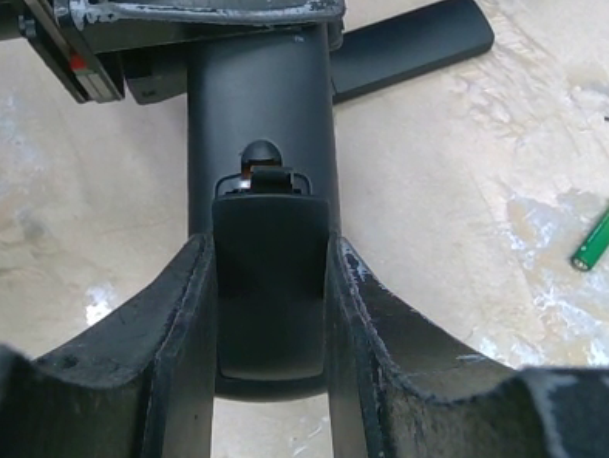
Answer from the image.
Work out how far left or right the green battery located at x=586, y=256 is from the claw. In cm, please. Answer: 14.4 cm right.
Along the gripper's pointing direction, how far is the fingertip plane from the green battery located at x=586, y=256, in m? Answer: 0.069 m.
